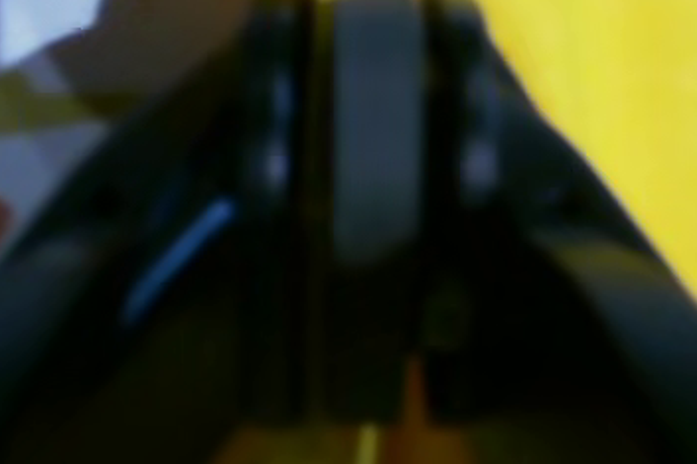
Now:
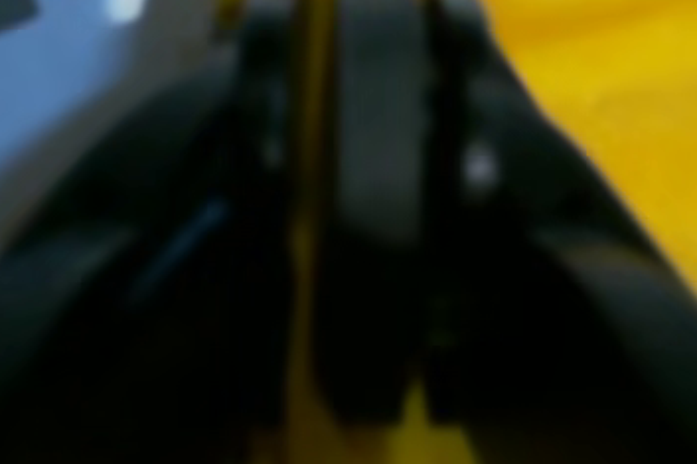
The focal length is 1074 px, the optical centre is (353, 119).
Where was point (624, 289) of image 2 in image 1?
on the gripper
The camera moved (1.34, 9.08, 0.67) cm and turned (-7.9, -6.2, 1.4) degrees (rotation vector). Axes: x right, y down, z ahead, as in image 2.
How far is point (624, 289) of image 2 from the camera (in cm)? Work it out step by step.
Same point in image 1: it moves with the camera, so can't triangulate
Depth ≈ 7.7 cm
